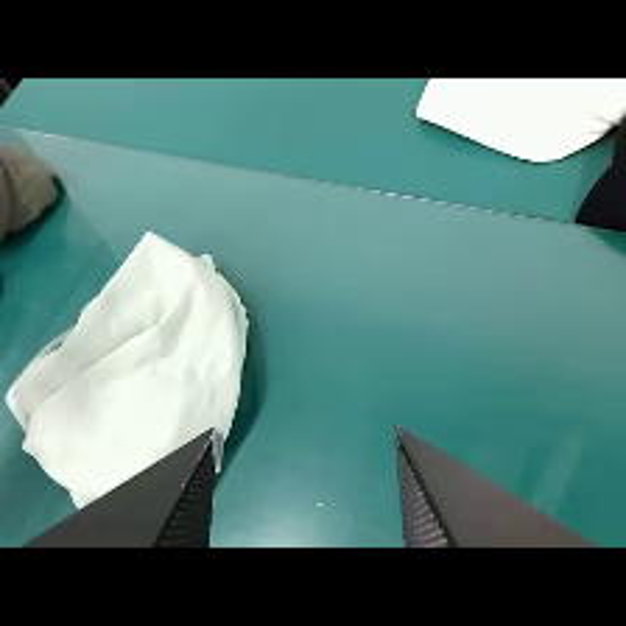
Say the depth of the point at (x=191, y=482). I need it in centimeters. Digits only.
13.8
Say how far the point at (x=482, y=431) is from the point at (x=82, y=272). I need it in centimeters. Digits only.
44.7
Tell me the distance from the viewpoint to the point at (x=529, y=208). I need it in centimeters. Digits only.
58.8
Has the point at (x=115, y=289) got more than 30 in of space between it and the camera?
no
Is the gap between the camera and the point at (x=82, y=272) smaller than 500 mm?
no
